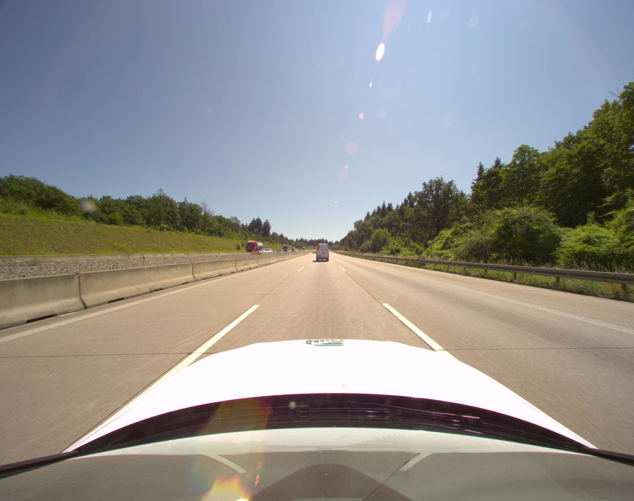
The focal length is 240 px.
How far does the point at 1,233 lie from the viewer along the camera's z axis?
25.4 metres

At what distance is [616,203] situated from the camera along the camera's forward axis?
79.7ft

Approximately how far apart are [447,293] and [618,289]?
181 inches

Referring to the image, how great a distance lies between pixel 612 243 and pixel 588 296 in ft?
19.8

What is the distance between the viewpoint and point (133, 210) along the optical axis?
78.2 meters

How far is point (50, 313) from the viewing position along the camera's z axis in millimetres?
5862

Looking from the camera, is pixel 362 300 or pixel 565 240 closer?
pixel 362 300

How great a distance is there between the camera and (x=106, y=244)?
3620 centimetres

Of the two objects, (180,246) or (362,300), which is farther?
(180,246)

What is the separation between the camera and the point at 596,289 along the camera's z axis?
7.81 metres

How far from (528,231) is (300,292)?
1573 centimetres

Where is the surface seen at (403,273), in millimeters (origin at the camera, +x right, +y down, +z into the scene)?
(5376, 1587, 15502)

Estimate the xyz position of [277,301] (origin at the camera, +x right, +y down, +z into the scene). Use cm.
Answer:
(-133, 159, 729)

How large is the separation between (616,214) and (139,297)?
20.5 metres

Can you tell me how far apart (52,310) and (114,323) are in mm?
2138

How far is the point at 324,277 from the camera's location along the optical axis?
549 inches

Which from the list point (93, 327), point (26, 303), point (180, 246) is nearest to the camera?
point (93, 327)

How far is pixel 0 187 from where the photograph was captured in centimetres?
7102

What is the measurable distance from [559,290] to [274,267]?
20.0 metres

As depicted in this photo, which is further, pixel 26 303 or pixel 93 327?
pixel 26 303

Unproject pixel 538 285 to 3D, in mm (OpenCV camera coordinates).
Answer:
(8757, 1434, 9573)

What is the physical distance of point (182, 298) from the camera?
26.7ft

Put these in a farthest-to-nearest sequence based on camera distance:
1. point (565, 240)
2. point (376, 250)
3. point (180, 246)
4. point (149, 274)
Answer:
1. point (376, 250)
2. point (180, 246)
3. point (565, 240)
4. point (149, 274)
